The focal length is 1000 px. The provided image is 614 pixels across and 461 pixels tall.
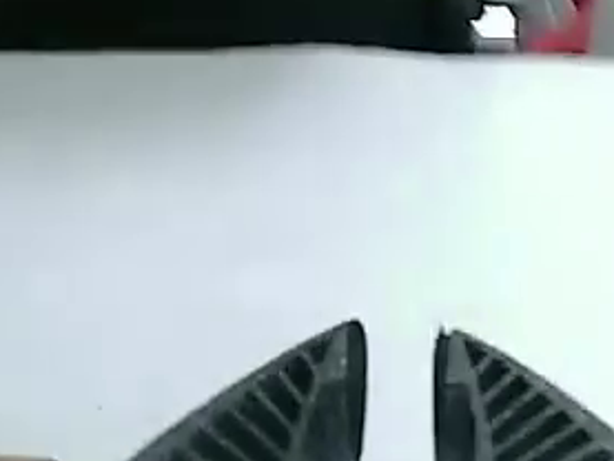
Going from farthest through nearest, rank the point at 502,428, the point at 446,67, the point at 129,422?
the point at 446,67
the point at 129,422
the point at 502,428

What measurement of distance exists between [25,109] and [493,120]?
0.21 m

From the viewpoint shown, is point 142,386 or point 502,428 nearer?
point 502,428

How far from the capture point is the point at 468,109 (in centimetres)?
46.8

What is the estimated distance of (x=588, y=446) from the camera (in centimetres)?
10.1

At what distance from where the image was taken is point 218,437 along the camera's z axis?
0.11 m

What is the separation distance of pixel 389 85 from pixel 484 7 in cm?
18.2

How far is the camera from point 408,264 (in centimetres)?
40.7

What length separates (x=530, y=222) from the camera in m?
0.42

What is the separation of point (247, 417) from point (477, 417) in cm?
2.7

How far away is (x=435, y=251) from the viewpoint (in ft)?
1.35

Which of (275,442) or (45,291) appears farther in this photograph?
(45,291)

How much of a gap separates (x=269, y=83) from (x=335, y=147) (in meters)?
0.05

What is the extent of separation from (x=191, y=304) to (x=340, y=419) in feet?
0.89

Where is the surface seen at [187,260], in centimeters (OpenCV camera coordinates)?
(-4.7, 1.2, 40.9)

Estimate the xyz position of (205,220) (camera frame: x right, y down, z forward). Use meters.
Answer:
(-0.042, -0.004, 0.423)

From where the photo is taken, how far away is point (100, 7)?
2.030ft

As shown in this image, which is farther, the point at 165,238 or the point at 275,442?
the point at 165,238

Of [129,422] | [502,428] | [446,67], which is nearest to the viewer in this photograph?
[502,428]

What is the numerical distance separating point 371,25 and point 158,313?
303 millimetres

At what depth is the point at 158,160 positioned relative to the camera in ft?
1.46

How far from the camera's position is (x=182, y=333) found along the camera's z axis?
0.39 m

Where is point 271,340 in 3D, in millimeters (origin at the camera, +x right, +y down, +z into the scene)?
(-13, 41, 383)
